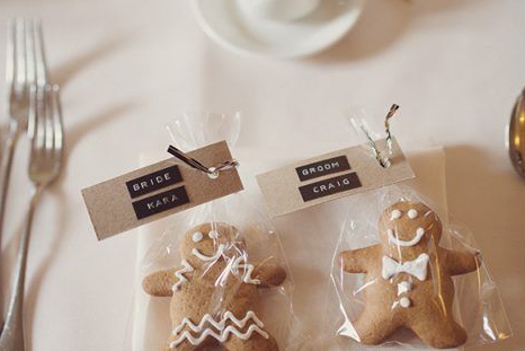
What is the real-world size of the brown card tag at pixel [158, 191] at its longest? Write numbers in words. Three inches
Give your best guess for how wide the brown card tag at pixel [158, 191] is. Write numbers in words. One inch
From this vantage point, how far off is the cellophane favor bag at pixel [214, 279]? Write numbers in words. Eighteen inches
